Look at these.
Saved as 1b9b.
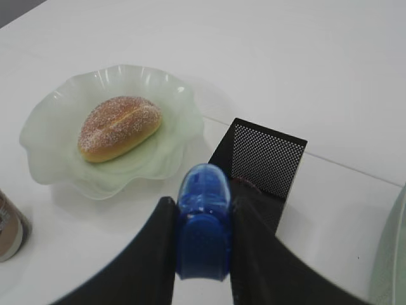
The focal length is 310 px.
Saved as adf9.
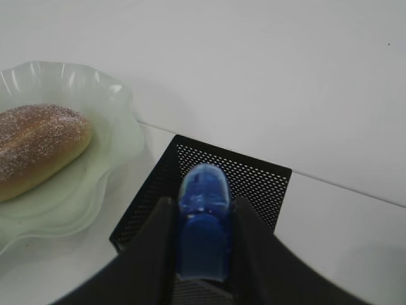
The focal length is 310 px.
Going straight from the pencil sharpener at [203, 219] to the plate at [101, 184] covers 16.4 cm.
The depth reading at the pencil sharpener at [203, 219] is 9.7 cm.
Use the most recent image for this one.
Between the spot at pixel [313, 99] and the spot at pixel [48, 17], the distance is 43.1 cm.
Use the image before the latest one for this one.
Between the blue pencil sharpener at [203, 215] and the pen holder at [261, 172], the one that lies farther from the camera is the pen holder.
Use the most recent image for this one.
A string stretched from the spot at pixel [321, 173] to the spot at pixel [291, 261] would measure 23.8 cm.
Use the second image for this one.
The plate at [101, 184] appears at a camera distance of 24.1 cm.
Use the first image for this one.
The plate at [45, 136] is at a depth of 39.5 cm.
